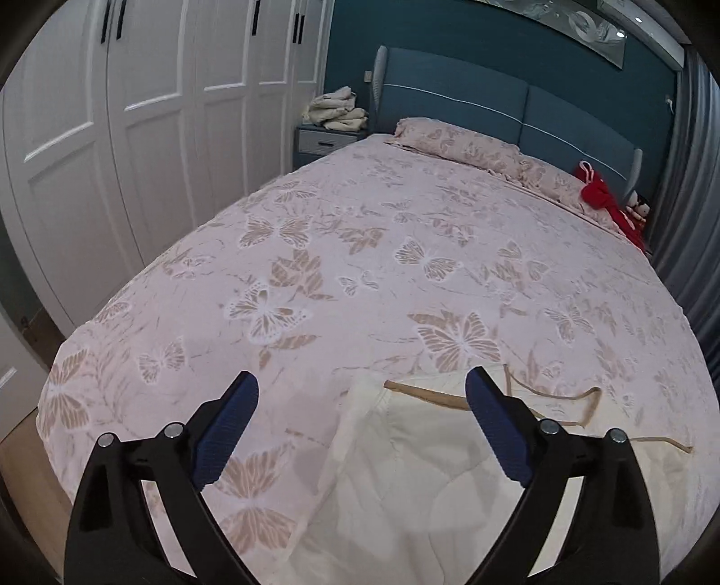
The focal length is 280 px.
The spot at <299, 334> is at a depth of 13.6 inches.
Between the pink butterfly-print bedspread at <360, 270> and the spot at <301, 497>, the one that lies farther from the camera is the pink butterfly-print bedspread at <360, 270>.
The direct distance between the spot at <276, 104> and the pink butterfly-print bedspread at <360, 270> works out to 56.7 inches.
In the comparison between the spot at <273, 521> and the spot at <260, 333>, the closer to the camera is the spot at <273, 521>.
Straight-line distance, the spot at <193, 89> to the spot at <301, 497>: 51.0 inches.
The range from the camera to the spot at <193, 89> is 29.0 inches.
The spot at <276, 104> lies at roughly 51.1 inches from the camera.
